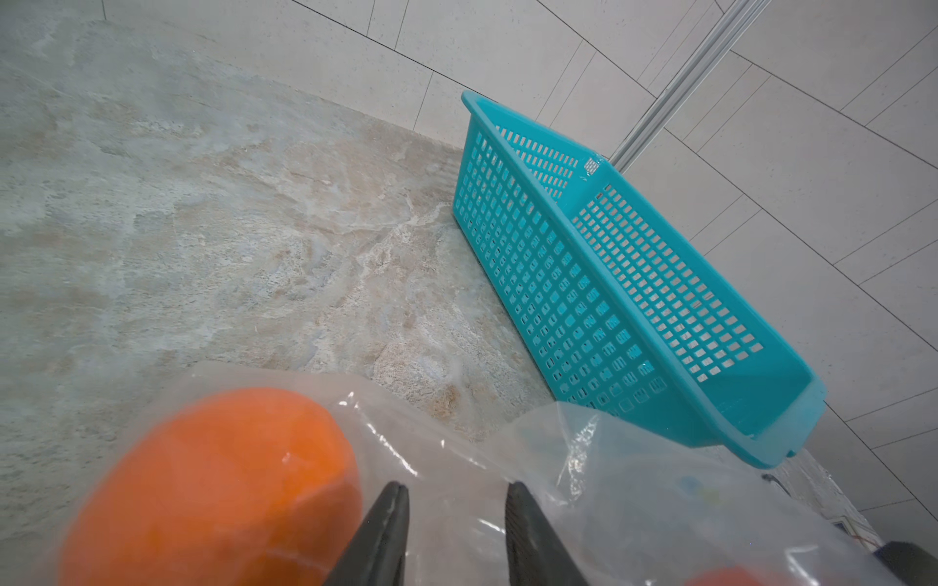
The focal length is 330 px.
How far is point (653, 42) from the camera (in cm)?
54.0
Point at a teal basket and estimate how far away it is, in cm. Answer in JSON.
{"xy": [650, 345], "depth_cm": 17.4}
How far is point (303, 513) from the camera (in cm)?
9.8
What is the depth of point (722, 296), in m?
0.345
